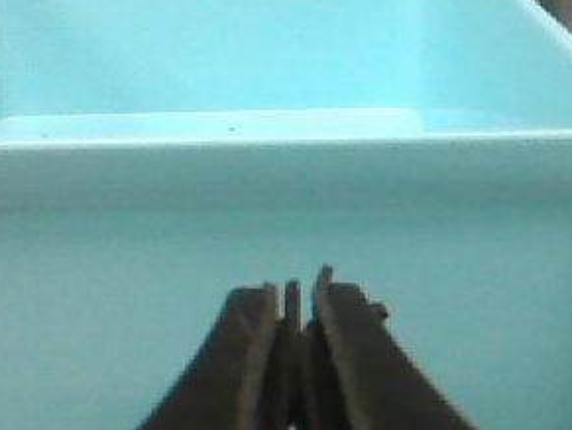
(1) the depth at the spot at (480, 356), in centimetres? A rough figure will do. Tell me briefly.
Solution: Roughly 20 centimetres.
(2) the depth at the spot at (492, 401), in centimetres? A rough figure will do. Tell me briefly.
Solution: Roughly 21 centimetres.
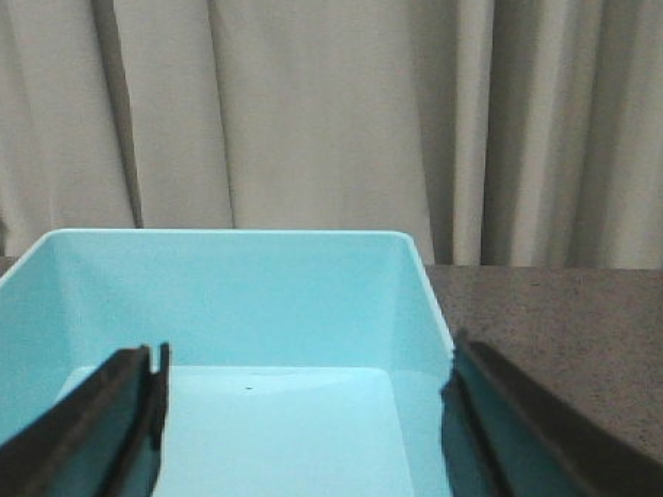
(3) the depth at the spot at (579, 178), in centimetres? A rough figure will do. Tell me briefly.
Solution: Roughly 69 centimetres.
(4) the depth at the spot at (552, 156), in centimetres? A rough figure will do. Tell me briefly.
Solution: Roughly 66 centimetres.
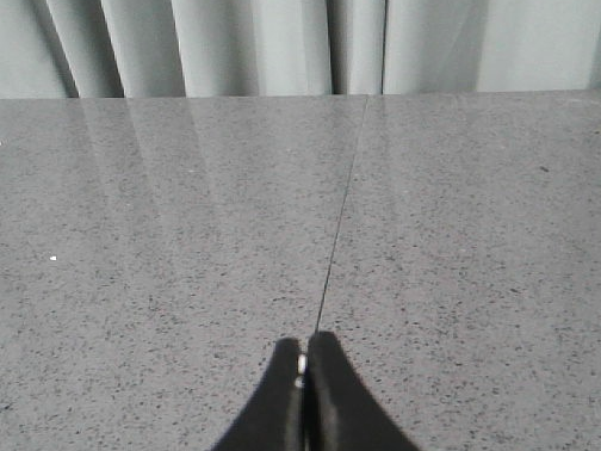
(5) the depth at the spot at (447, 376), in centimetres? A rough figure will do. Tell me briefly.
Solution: Roughly 32 centimetres.
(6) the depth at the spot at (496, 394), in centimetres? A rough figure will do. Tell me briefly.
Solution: Roughly 31 centimetres.
